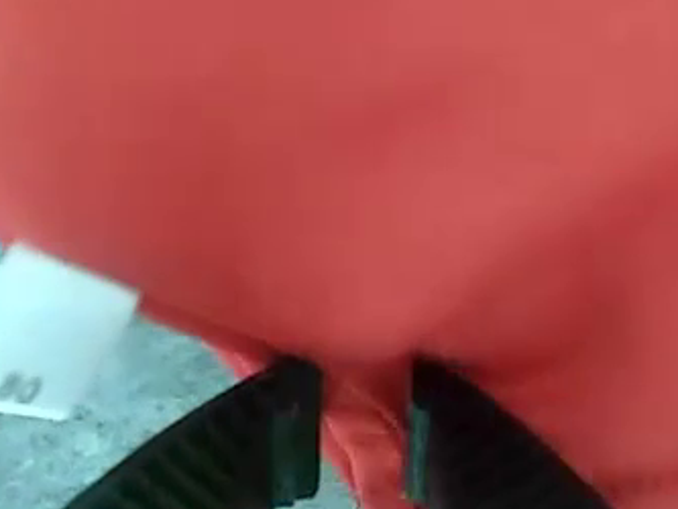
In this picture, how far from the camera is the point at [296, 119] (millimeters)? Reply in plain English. The depth is 102 mm.
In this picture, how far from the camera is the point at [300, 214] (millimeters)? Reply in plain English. The depth is 109 mm.
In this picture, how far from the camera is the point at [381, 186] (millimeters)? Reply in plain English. The depth is 106 mm.
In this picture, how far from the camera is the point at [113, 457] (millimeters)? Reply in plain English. The depth is 138 mm.
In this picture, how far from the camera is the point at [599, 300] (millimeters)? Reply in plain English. The depth is 113 mm.
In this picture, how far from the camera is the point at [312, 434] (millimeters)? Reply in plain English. The depth is 118 mm.
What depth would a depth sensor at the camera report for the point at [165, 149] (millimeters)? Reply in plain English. Somewhere near 105 mm.
